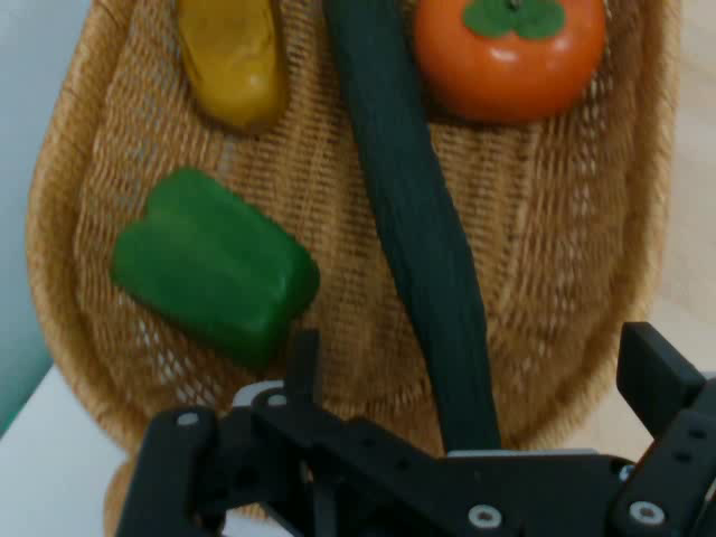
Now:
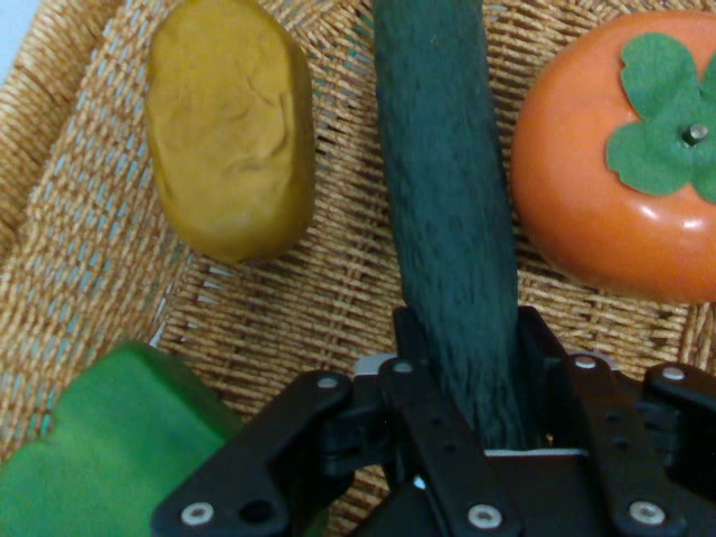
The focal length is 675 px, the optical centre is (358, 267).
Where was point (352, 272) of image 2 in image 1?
[321, 138]
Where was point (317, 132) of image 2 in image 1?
[288, 49]
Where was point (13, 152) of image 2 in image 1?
[98, 57]
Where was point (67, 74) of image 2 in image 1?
[124, 10]
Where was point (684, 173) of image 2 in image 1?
[509, 28]
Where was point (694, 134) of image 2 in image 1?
[513, 4]
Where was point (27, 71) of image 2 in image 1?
[102, 6]
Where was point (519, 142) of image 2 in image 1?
[417, 21]
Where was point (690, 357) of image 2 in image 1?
[543, 165]
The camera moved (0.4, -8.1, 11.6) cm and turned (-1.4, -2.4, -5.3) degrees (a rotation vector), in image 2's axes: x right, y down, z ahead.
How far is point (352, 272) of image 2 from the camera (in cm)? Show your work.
Match in image 1: (321, 138)
Lens distortion: small
With the camera's turn undone = (321, 138) rotated by (1.4, 2.4, 5.3) degrees = (362, 119)
Shift in y = 119 - 272 = -153 px
Pixels from centre = 119 - 267 = -148 px
Depth = (focal length × move down - pixels from centre × move ahead) / shift = (675 × (-8.1) - (-148) × 11.6) / (-153) = (-5467.5 - (-1716.8)) / (-153) = -3750.7 / (-153) = 24.5 cm
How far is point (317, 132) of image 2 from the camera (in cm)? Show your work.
Match in image 1: (288, 49)
Lens distortion: small
With the camera's turn undone = (288, 49) rotated by (1.4, 2.4, 5.3) degrees = (337, 27)
Shift in y = 27 - 132 = -105 px
Pixels from centre = 27 - 267 = -240 px
Depth = (focal length × move down - pixels from centre × move ahead) / shift = (675 × (-8.1) - (-240) × 11.6) / (-105) = (-5467.5 - (-2784)) / (-105) = -2683.5 / (-105) = 25.6 cm
